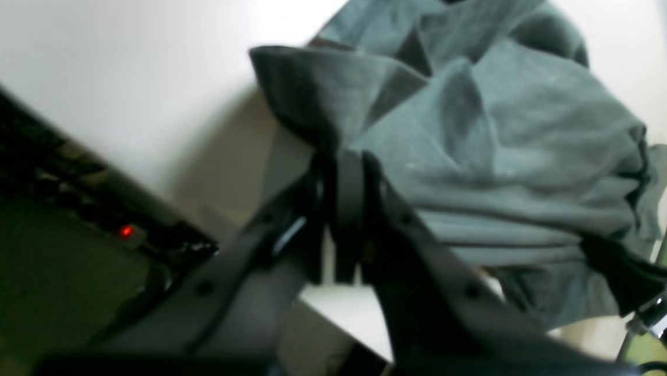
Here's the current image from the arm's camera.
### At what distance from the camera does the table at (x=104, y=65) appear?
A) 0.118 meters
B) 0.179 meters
A

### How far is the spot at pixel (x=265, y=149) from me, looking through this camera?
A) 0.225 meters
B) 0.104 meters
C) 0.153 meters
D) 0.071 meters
C

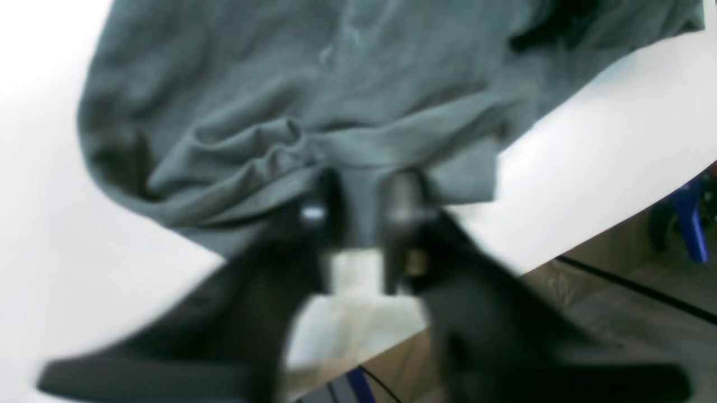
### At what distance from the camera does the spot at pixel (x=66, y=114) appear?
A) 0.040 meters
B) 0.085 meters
B

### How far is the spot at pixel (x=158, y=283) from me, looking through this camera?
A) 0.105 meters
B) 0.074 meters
A

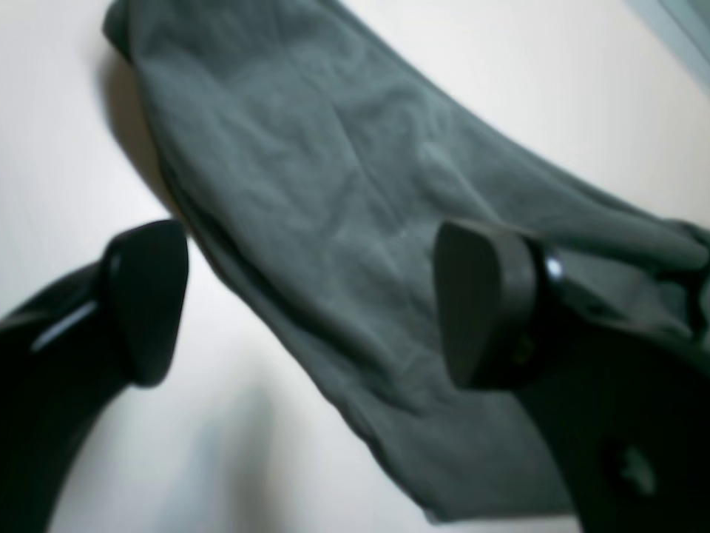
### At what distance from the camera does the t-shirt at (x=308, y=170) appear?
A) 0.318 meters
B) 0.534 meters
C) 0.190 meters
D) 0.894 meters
C

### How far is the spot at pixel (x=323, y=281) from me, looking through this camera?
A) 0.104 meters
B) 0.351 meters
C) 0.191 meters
C

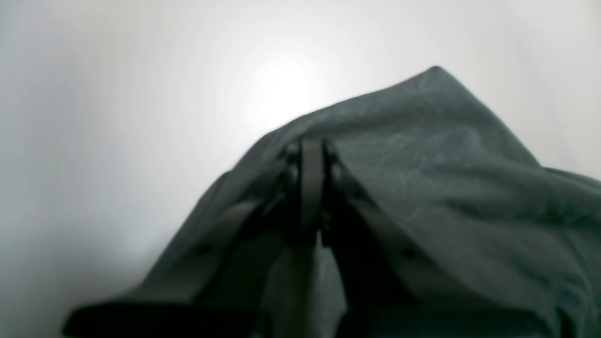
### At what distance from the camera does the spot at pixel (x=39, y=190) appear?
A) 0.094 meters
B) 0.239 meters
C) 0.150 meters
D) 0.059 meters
A

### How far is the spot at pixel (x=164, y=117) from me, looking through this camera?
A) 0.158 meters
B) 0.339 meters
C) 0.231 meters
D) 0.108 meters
D

